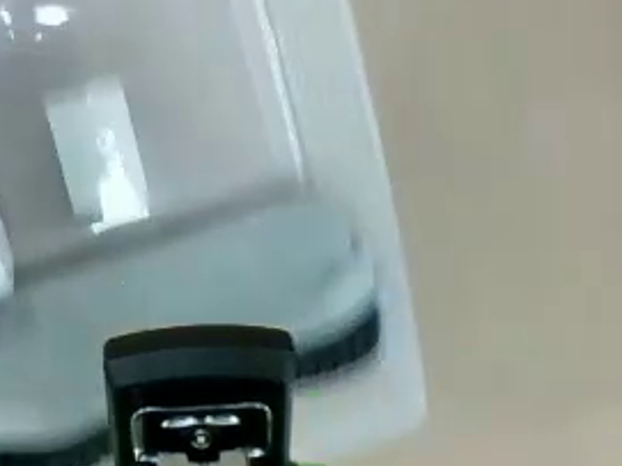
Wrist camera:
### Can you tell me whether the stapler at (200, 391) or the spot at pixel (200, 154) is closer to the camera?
the stapler at (200, 391)

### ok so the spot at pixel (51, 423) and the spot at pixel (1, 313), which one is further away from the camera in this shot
the spot at pixel (1, 313)

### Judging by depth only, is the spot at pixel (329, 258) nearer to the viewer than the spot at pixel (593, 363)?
yes

